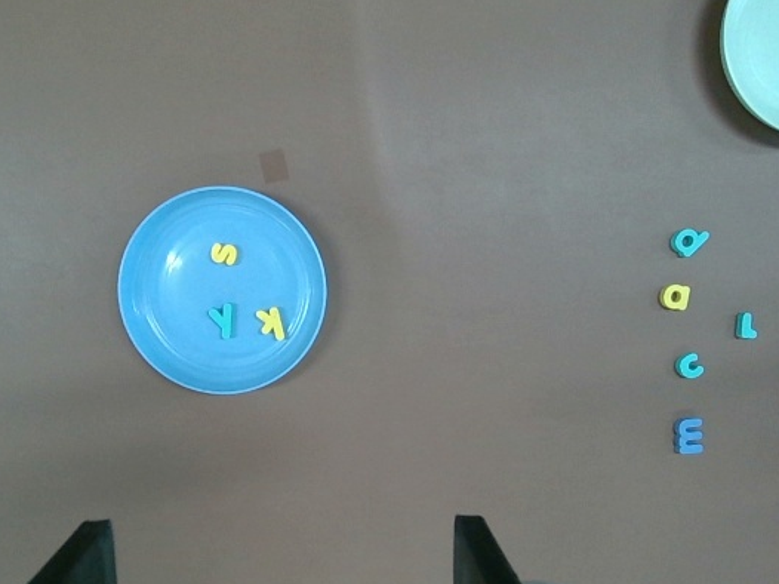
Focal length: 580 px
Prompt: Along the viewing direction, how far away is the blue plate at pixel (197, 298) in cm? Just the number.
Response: 56.4

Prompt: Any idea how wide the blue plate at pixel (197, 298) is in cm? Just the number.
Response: 19.7

